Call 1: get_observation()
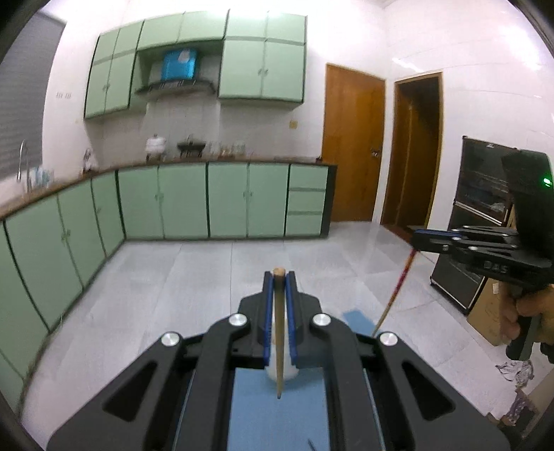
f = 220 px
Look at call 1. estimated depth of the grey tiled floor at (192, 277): 5 feet
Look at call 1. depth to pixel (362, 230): 8 feet
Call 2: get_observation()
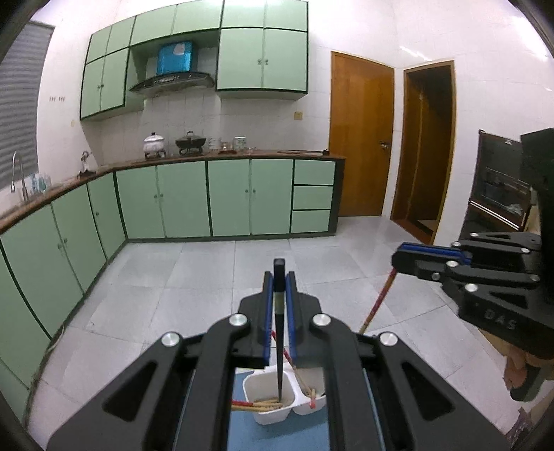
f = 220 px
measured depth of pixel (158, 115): 6 feet
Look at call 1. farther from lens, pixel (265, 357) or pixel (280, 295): Pixel (280, 295)
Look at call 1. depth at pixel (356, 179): 9 feet
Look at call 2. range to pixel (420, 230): 8 feet
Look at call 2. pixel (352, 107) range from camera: 7 feet
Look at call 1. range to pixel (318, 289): 5 feet
